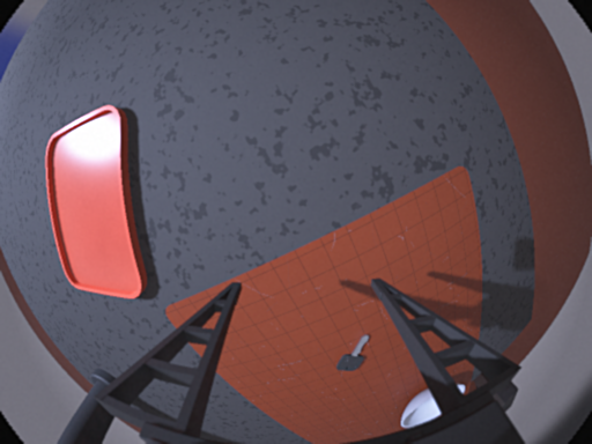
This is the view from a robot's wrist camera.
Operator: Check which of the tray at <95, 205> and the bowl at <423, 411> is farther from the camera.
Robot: The bowl.
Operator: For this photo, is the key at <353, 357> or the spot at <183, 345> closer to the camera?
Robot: The spot at <183, 345>.
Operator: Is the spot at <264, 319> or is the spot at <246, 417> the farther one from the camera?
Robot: The spot at <246, 417>.
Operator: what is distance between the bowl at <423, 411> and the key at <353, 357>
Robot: 25.1 centimeters.
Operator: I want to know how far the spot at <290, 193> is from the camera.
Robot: 15.6 centimeters.
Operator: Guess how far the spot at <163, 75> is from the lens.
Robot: 12.9 centimeters.
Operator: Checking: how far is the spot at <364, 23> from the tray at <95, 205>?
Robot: 29.5 centimeters.
